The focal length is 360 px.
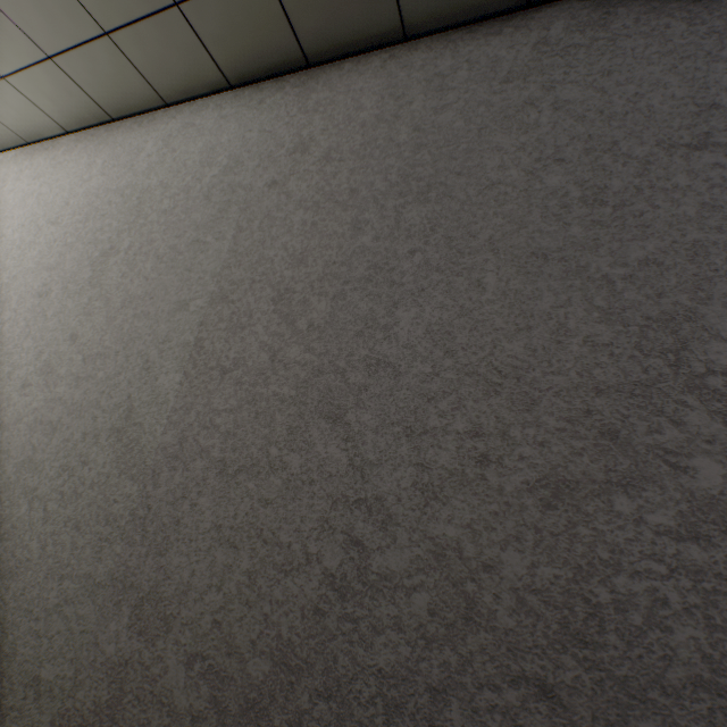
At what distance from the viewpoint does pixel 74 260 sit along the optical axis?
2006 mm

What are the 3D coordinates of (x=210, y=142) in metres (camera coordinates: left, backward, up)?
(0.81, -1.93, 1.17)

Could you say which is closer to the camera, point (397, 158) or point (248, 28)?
point (397, 158)

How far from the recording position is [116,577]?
122 centimetres

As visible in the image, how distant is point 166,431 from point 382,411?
85 centimetres

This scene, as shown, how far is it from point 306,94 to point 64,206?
5.56 ft

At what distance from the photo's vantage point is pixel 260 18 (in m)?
1.66

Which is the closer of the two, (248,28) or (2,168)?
(248,28)

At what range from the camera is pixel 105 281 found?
1.83 m

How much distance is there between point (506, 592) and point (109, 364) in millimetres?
1724

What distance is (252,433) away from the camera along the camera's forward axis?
4.02 ft

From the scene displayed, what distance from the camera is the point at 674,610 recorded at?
74cm

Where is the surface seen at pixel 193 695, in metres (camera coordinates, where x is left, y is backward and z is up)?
(0.47, -1.01, -0.92)

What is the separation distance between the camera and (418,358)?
1109 mm

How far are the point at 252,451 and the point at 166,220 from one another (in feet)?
4.39

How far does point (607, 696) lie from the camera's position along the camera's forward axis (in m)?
0.73

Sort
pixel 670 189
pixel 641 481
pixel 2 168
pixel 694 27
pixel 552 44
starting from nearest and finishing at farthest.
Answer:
pixel 641 481
pixel 670 189
pixel 694 27
pixel 552 44
pixel 2 168

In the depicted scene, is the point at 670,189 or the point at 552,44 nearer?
the point at 670,189

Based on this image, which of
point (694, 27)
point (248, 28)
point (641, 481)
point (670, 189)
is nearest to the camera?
point (641, 481)

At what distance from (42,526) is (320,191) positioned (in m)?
1.73

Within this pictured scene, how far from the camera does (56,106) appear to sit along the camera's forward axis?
2.39 metres

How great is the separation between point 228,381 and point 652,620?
1.32 metres

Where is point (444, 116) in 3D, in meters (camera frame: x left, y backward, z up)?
(-0.31, -1.41, 0.96)
